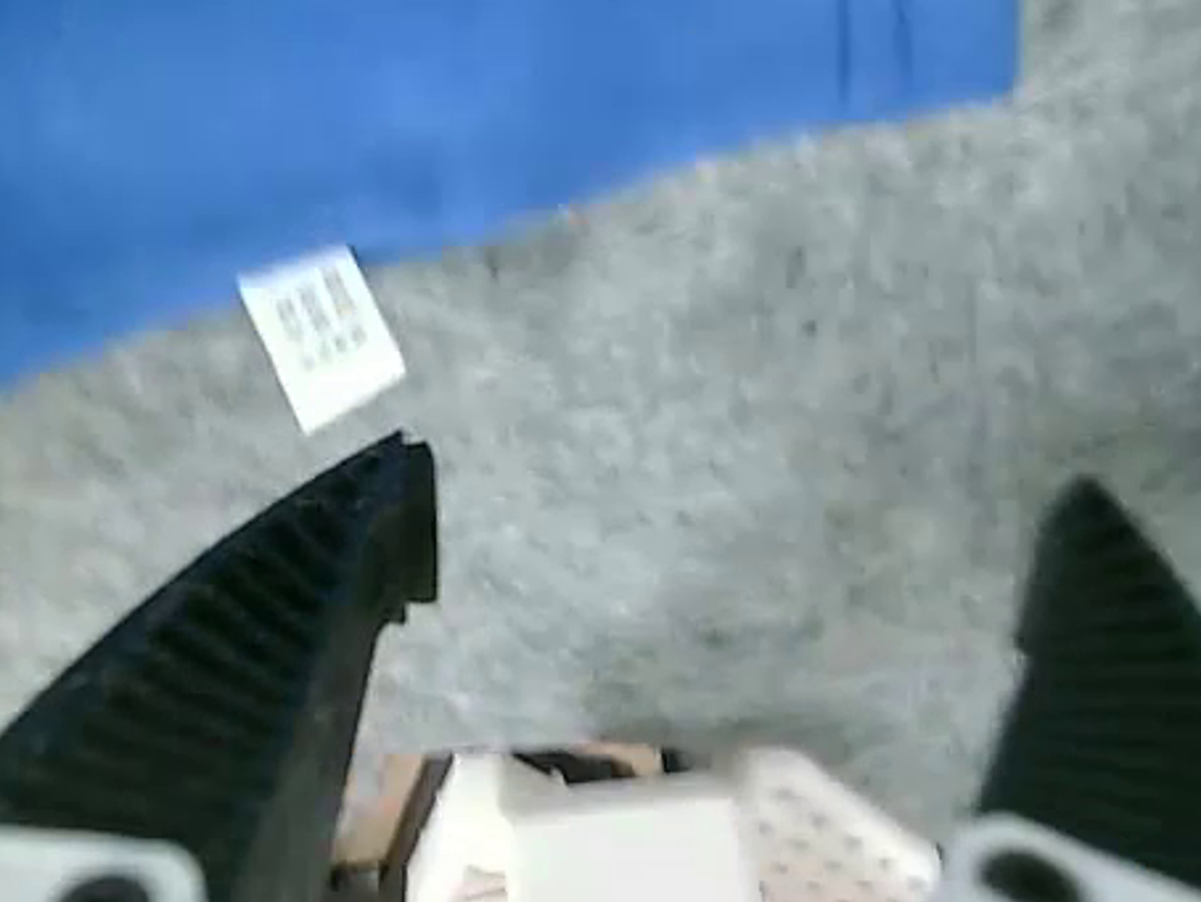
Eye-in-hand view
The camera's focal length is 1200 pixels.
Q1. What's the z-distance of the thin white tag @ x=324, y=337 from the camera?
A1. It's 0.173 metres away.

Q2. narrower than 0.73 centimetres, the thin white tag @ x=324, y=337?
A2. Nope

